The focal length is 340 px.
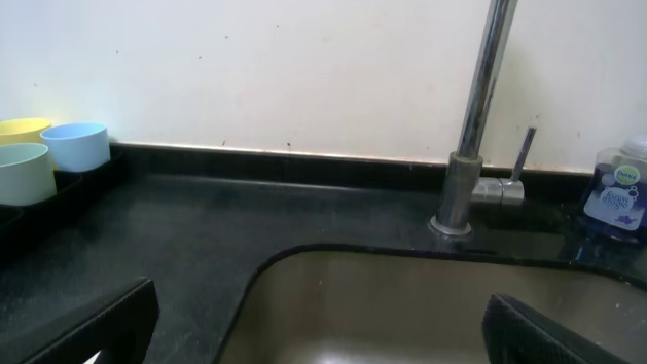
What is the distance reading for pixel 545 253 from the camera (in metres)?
0.374

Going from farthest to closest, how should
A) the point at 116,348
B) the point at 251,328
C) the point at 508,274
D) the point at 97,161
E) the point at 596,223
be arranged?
the point at 97,161 → the point at 596,223 → the point at 508,274 → the point at 251,328 → the point at 116,348

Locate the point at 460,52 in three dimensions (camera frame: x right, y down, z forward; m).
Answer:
(0.172, -0.162, 0.424)

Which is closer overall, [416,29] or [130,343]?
[130,343]

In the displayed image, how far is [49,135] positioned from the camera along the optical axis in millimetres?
446

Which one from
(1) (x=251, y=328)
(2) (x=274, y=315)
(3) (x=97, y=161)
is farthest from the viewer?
(3) (x=97, y=161)

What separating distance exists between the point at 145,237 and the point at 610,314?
1.663 ft

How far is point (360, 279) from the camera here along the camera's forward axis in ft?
1.216

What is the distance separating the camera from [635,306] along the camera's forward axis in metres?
0.335

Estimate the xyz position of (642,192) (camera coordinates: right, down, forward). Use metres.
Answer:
(0.360, 0.012, 0.380)

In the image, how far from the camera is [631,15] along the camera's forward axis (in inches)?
15.74

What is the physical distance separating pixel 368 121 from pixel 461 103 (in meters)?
0.124

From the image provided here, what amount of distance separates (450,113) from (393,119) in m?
0.075

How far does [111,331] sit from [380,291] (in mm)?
329

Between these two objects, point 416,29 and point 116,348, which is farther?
point 416,29

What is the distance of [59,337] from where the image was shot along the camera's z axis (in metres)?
0.067

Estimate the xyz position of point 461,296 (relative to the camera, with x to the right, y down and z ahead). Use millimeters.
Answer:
(153, 127, 371)

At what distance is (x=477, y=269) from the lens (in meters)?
0.368

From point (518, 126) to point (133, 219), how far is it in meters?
0.521

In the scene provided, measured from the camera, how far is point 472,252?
1.215 feet

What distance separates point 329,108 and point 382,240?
0.195 meters

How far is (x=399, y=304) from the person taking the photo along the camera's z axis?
369 mm

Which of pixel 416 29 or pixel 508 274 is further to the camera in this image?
pixel 416 29
